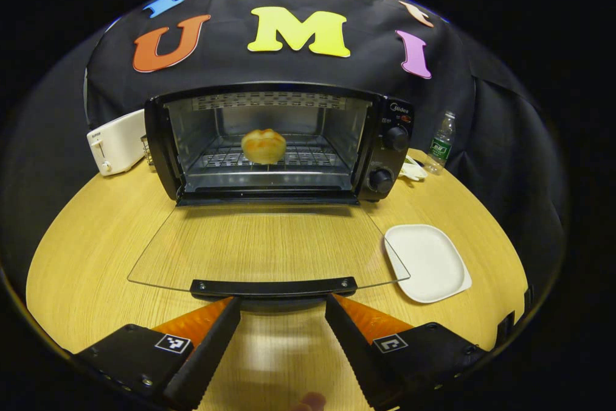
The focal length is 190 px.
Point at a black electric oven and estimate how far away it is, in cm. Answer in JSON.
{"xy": [385, 144], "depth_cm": 20.9}
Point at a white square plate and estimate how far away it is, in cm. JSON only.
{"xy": [427, 262], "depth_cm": 20.6}
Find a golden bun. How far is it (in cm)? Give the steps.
Pixel: (263, 145)
Opposite edges: (241, 146), (286, 146)
Size in the image = 286 - 241 = 45 px
True size ≈ 6.7 cm
Distance = focal length × true size / size in the image = 190 × 6.7 / 45 = 28.3 cm
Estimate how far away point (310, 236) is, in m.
0.248
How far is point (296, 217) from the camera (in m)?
0.274
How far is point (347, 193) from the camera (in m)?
0.275
